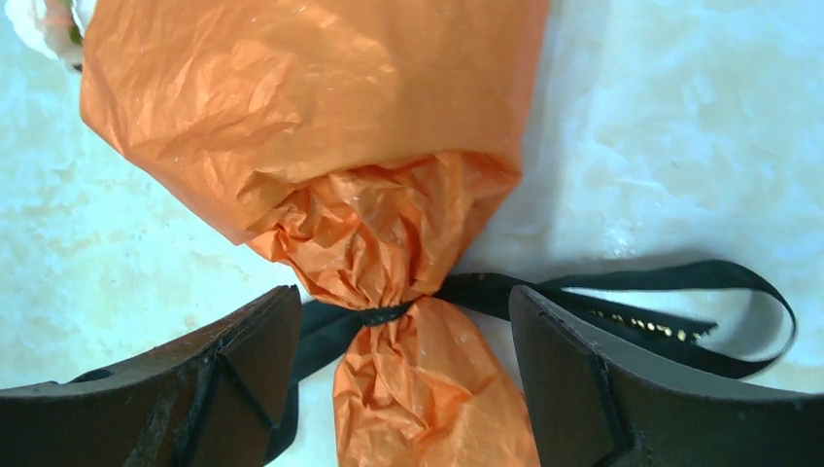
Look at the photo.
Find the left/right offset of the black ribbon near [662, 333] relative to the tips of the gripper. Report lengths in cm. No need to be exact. 13 cm to the right.
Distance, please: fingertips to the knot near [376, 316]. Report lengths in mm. Approximately 64 mm.
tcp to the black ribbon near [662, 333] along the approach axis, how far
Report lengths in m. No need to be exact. Approximately 0.02 m.
